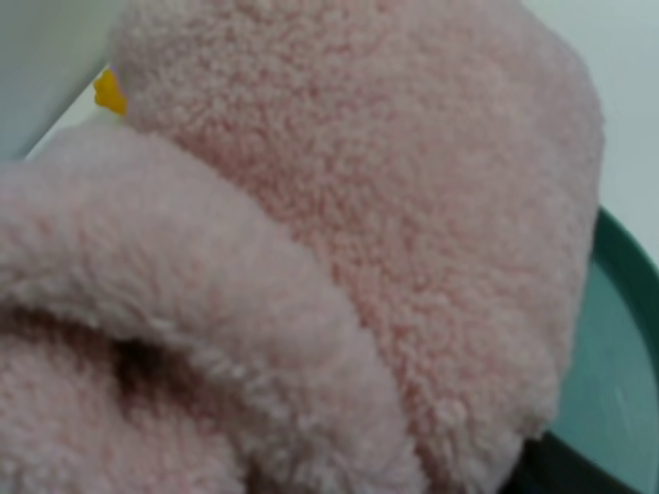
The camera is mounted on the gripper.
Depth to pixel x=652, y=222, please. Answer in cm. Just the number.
29
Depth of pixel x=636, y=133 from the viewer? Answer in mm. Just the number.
312
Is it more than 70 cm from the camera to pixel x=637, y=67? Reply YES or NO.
NO
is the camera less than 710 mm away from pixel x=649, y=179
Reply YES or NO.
YES
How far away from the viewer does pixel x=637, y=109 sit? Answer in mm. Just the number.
318
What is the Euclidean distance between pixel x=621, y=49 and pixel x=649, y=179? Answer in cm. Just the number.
8
